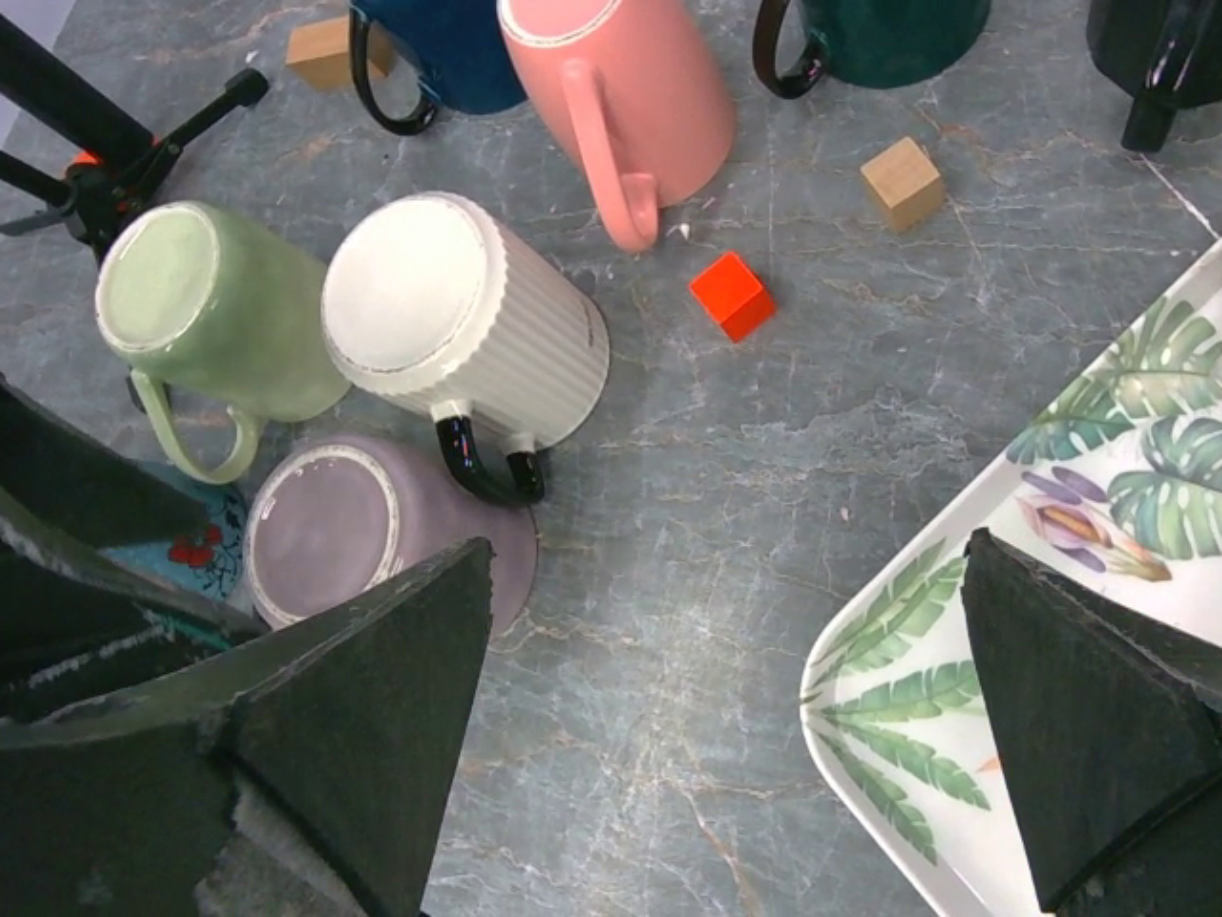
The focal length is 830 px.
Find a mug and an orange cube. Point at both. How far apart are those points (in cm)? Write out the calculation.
Mug: pixel (207, 285), depth ≈ 35.5 cm
Orange cube: pixel (724, 287), depth ≈ 35.7 cm
Difference across the image ≈ 22.4 cm
Depth difference = 35.7 - 35.5 = 0.2 cm
Distance = √(difference across the image² + depth difference²) = √(22.4² + 0.2²) = 22.4 cm
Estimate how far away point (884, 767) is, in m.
0.32
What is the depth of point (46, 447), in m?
0.28
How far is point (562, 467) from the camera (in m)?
0.39
